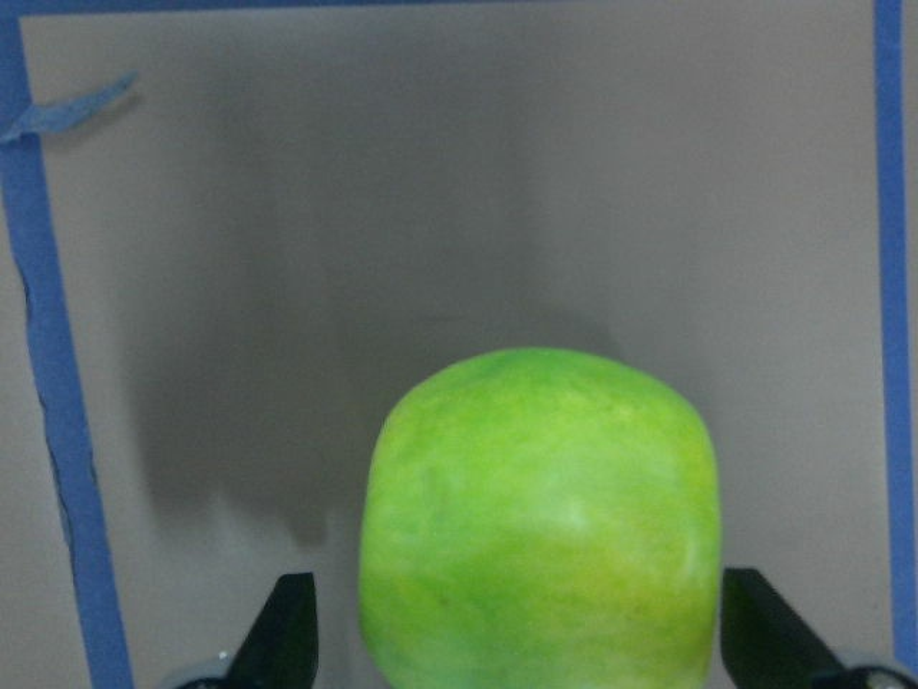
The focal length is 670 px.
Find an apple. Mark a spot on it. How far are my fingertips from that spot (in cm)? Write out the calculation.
Where the fingertips would meet: pixel (514, 585), depth ≈ 16.0 cm
Apple: pixel (540, 531), depth ≈ 13.4 cm
Forward = object depth - fingertip depth = 13.4 - 16.0 = -2.6 cm
Right of the fingertips ≈ 0.3 cm
Down from the fingertips ≈ -2.0 cm
Distance = sqrt(forward^2 + right^2 + down^2) = sqrt((-2.6)^2 + 0.3^2 + (-2.0)^2) = 3.3 cm
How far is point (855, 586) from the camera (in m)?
0.217
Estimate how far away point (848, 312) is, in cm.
20.6
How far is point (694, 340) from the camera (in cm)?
19.8
